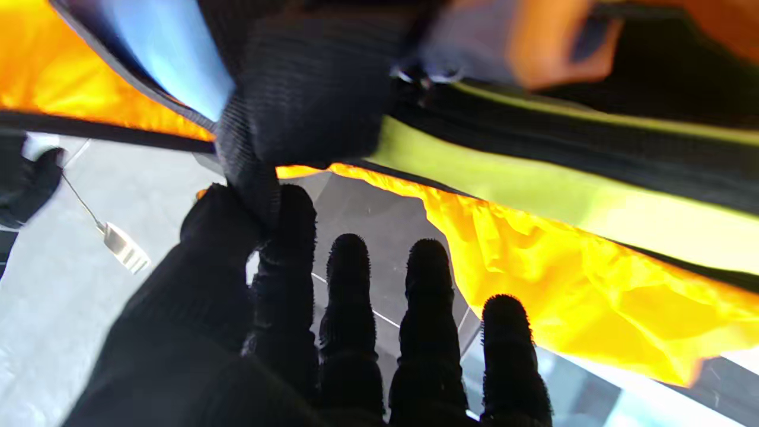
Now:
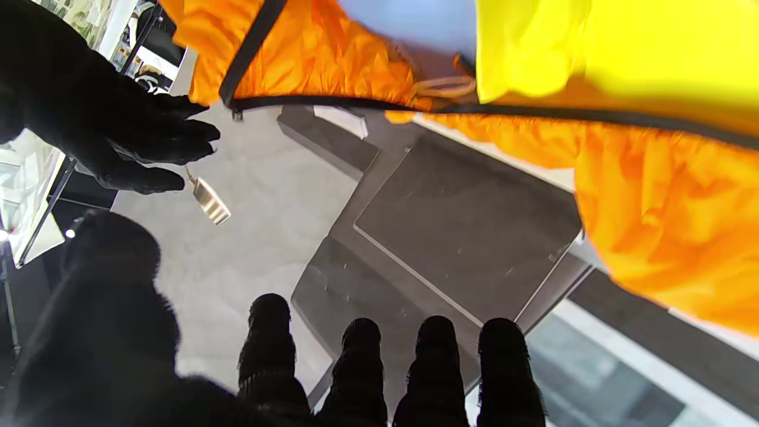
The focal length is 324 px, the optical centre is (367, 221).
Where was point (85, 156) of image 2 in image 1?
out of view
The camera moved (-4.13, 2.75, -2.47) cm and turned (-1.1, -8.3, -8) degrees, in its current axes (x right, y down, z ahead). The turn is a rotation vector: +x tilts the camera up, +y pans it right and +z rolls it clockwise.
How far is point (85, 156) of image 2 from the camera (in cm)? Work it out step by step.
Match in image 1: out of view, so can't triangulate
Estimated depth ≈ 23.8 cm
